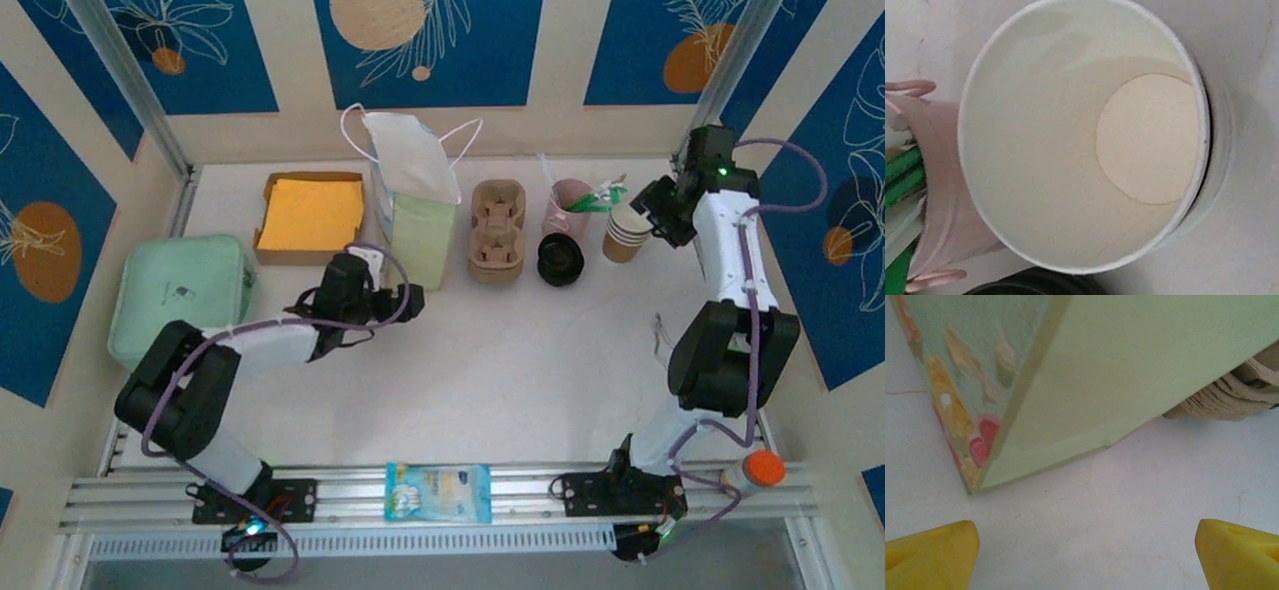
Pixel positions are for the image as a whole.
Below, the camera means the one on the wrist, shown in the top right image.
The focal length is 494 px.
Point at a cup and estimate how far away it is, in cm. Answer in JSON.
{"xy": [1084, 130], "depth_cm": 23.9}
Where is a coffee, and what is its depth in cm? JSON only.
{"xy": [1053, 144], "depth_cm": 21.4}
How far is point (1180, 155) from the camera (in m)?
0.245
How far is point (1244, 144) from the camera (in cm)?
26.4
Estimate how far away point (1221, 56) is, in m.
0.264
